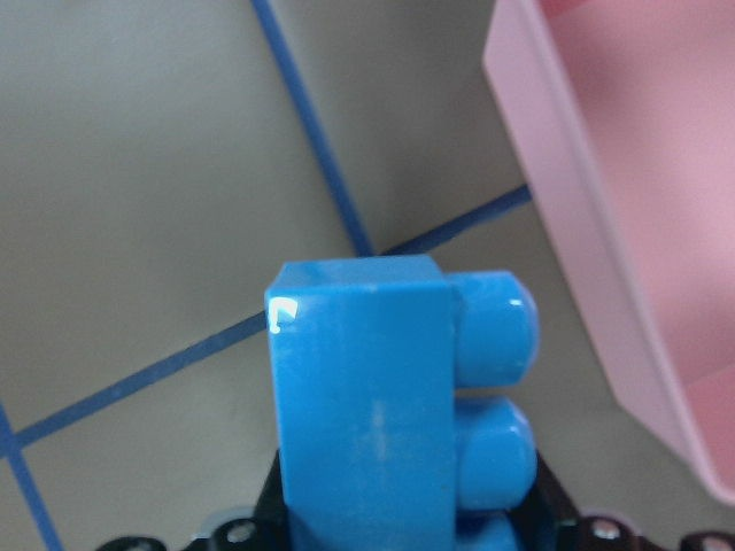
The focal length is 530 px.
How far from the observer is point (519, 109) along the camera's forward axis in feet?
0.897

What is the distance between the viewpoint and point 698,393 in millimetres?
301

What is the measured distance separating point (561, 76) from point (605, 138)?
11.4 centimetres

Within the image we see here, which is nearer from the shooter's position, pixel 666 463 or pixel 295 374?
pixel 295 374

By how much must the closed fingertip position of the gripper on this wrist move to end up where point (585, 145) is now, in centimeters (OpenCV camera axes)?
(7.2, -11.0, 4.9)

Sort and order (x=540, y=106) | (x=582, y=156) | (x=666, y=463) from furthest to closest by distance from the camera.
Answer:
(x=666, y=463) → (x=540, y=106) → (x=582, y=156)

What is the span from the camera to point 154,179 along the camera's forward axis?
320 mm

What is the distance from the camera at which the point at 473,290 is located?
0.418 feet

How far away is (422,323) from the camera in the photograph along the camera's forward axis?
0.117 meters

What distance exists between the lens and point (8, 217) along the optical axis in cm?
32.4

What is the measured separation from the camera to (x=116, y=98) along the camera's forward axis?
321mm

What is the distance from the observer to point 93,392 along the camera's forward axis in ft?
1.054

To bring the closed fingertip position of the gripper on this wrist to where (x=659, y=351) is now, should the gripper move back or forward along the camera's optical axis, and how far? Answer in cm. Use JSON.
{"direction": "forward", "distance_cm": 5.3}

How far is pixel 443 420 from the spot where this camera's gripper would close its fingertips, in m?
0.045

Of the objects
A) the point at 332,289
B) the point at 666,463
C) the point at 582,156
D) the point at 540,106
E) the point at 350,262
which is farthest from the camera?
the point at 666,463

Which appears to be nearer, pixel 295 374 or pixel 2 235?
pixel 295 374

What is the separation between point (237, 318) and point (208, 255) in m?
0.042

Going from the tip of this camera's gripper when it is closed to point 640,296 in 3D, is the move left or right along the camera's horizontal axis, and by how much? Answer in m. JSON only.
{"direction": "right", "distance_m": 0.095}

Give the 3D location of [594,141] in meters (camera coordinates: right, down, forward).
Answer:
(0.129, -0.078, 0.306)

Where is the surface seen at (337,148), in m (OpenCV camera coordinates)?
(-0.020, -0.076, 0.315)

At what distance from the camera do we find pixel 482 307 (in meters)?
0.125

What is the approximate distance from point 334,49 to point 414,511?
271mm

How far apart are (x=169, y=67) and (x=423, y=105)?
154mm

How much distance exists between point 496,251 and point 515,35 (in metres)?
0.120

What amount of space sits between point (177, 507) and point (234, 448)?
0.050m

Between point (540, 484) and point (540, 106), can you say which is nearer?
point (540, 484)

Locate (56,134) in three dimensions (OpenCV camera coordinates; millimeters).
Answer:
(-190, -87, 323)
